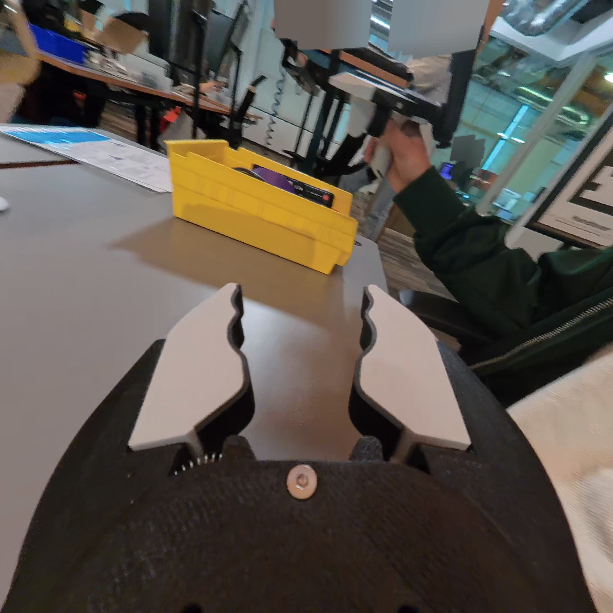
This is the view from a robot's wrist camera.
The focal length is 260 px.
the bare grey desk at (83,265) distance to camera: 257 millimeters
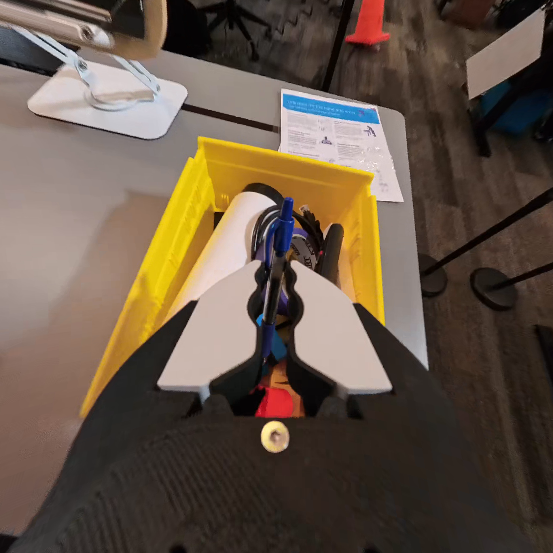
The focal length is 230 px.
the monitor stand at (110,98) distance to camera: 404 millimeters
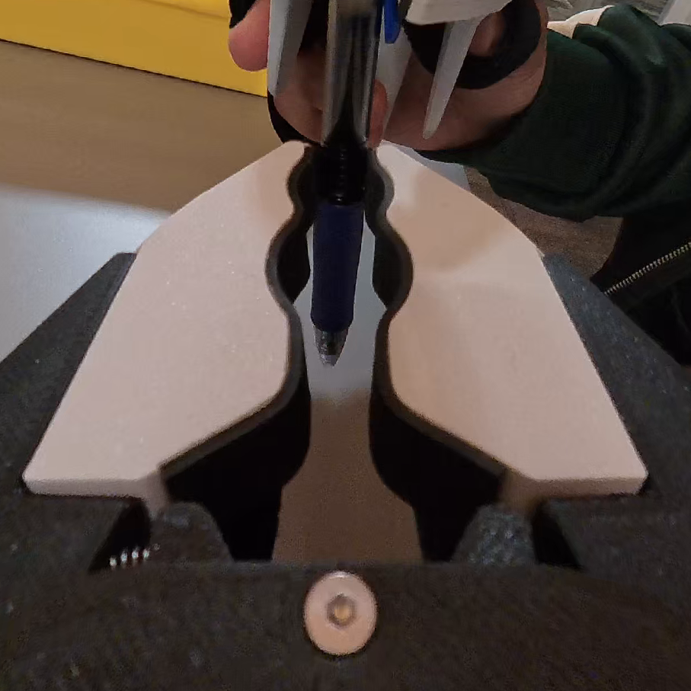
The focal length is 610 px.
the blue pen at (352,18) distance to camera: 100 millimeters
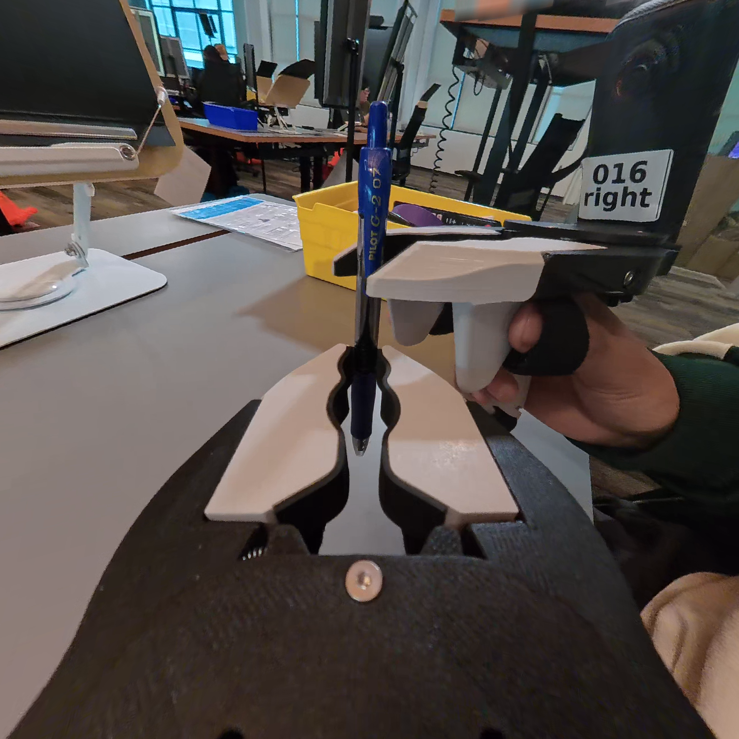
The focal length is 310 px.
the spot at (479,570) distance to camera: 51 millimeters
